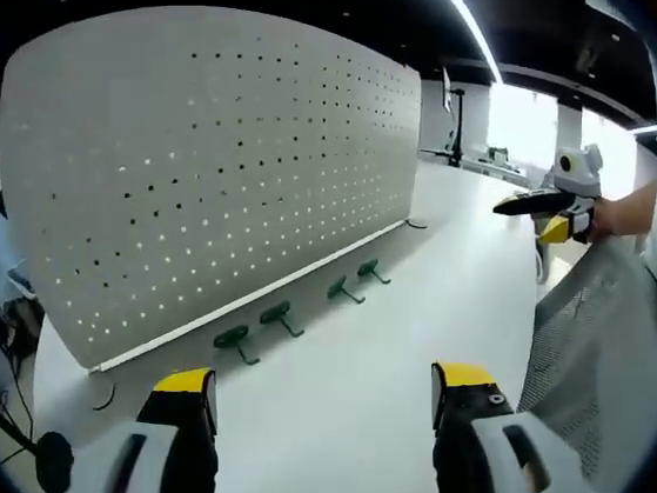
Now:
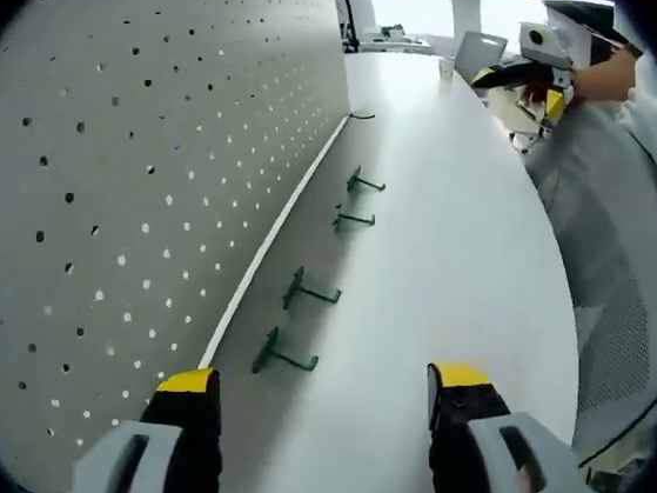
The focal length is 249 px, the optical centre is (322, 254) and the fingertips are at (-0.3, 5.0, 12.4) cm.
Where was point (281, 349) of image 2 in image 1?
[242, 344]
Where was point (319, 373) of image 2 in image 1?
[254, 369]
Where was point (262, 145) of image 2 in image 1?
[305, 213]
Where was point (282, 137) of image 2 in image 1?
[325, 214]
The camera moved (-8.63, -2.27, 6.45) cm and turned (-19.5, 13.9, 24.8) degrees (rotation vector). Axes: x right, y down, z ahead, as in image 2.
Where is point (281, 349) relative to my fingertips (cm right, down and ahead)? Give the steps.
In image 1: (242, 344)
Lens distortion: small
Without the rotation = (242, 344) rotated by (19.5, -13.9, -24.8) degrees = (210, 300)
Disparity in x = 210 - 281 = -71 px
Pixels from centre = 210 - 322 = -112 px
Depth = (focal length × move right - pixels from centre × move ahead) / disparity = (249 × (-8.63) - (-112) × 6.45) / (-71) = (-2148.87 - (-722.4)) / (-71) = -1426.47 / (-71) = 20.1 cm
Right of the camera ≈ -3.5 cm
Down from the camera ≈ 8.1 cm
Offset = (right, down, depth) - fingertips = (-3.5, 8.1, 20.1) - (-0.3, 5.0, 12.4) = (-3.2, 3.1, 7.7) cm
Between the fingers? no
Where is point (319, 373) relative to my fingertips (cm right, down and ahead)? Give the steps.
In image 1: (254, 369)
Lens distortion: large, but it has little effect on this depth
Without the rotation = (254, 369) rotated by (19.5, -13.9, -24.8) degrees = (234, 313)
Disparity in x = 234 - 319 = -85 px
Pixels from centre = 234 - 322 = -88 px
Depth = (focal length × move right - pixels from centre × move ahead) / disparity = (249 × (-8.63) - (-88) × 6.45) / (-85) = (-2148.87 - (-567.6)) / (-85) = -1581.27 / (-85) = 18.6 cm
Right of the camera ≈ -0.2 cm
Down from the camera ≈ 9.6 cm
Offset = (right, down, depth) - fingertips = (-0.2, 9.6, 18.6) - (-0.3, 5.0, 12.4) = (0.1, 4.6, 6.2) cm
Between the fingers? no
